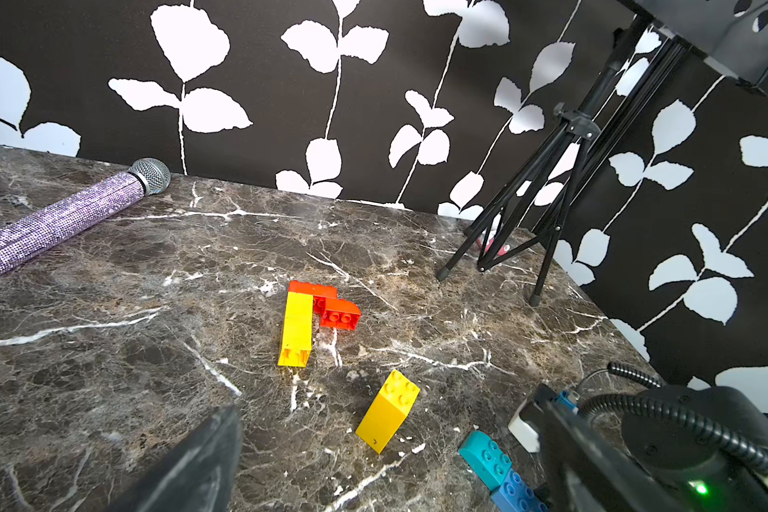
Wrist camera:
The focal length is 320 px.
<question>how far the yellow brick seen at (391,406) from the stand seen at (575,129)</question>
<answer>452 mm</answer>
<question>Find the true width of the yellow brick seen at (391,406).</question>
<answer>31 mm</answer>
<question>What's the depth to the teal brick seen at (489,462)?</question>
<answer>343 mm</answer>
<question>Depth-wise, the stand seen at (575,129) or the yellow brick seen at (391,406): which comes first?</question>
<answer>the yellow brick</answer>
